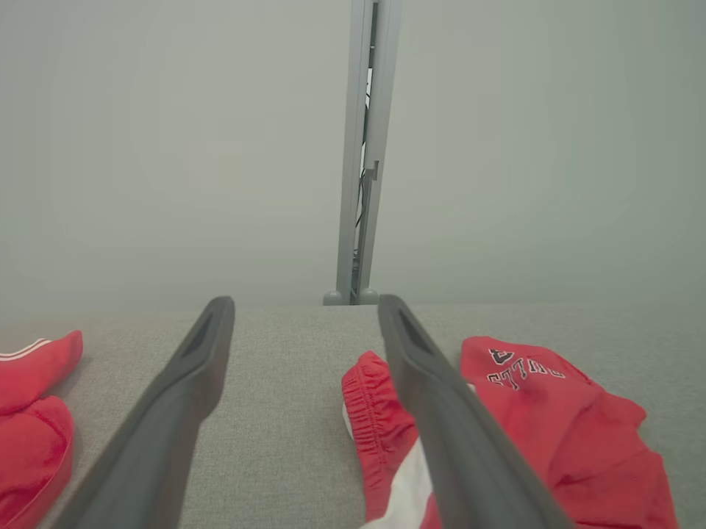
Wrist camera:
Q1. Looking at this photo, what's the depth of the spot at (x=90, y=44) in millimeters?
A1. 513 mm.

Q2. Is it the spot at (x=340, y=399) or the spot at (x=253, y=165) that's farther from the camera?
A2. The spot at (x=253, y=165).

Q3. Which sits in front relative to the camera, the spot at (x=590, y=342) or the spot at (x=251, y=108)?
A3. The spot at (x=590, y=342).

